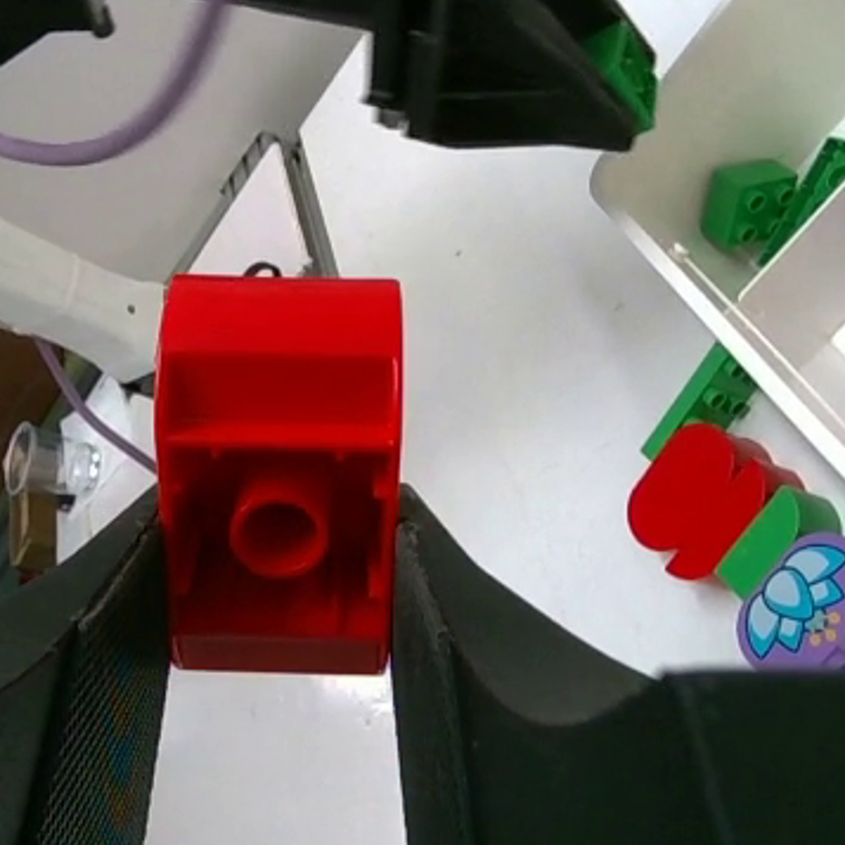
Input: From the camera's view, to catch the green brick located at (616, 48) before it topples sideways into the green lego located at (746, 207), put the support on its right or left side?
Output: right
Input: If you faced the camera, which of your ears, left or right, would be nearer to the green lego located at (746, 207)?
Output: left
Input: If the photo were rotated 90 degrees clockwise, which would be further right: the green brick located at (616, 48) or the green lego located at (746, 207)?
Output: the green brick
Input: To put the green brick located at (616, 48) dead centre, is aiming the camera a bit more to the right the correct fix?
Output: yes
